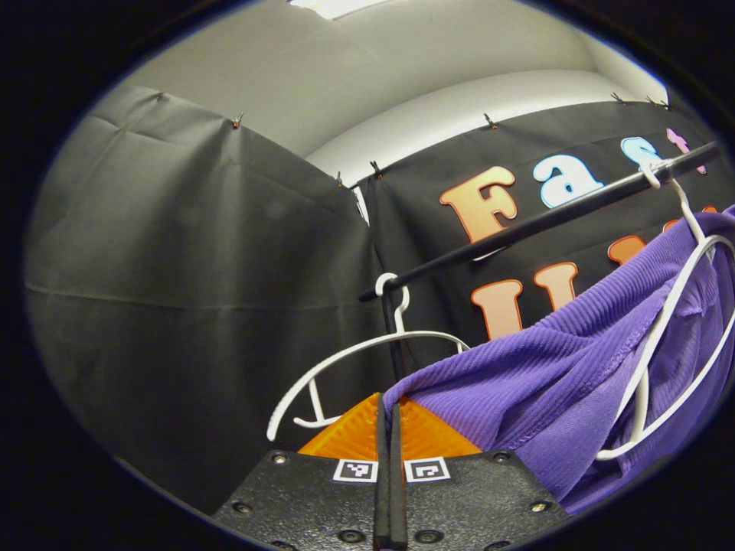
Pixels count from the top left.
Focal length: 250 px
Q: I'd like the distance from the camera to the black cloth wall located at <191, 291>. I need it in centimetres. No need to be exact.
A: Estimated at 32 cm.
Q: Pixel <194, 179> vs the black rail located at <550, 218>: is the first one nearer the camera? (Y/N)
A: N
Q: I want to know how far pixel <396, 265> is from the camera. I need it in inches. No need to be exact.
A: Roughly 33 in.
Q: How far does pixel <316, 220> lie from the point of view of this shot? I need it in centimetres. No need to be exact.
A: Pixel <316, 220> sits about 68 cm away.
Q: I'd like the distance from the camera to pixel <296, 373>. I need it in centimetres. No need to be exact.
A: Around 42 cm.
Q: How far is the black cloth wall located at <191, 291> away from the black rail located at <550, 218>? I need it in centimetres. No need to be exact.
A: I get 47 cm.
